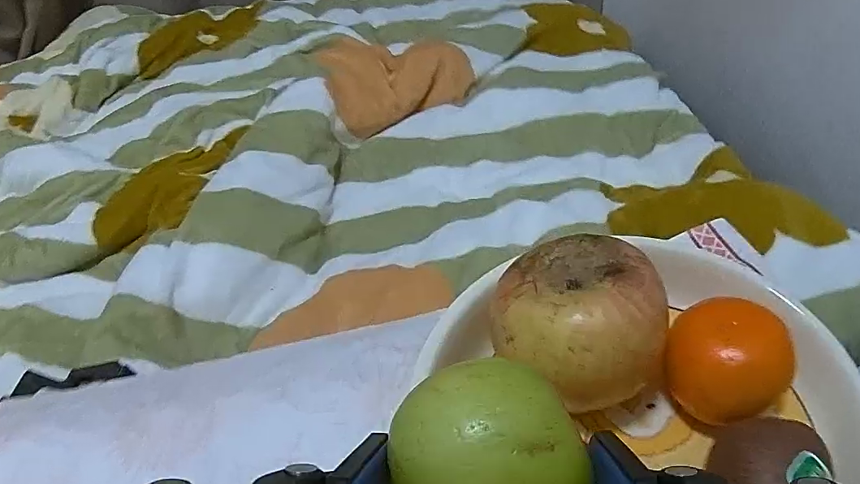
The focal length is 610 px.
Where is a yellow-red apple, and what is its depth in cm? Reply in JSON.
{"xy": [581, 321], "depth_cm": 21.6}
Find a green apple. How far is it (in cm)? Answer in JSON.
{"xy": [491, 459], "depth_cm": 12.5}
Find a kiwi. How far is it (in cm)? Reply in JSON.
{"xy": [771, 459], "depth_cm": 19.8}
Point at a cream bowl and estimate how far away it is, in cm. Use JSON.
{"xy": [853, 386], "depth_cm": 23.9}
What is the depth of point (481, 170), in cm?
68.0
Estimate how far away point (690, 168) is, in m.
0.66
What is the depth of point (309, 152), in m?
0.63
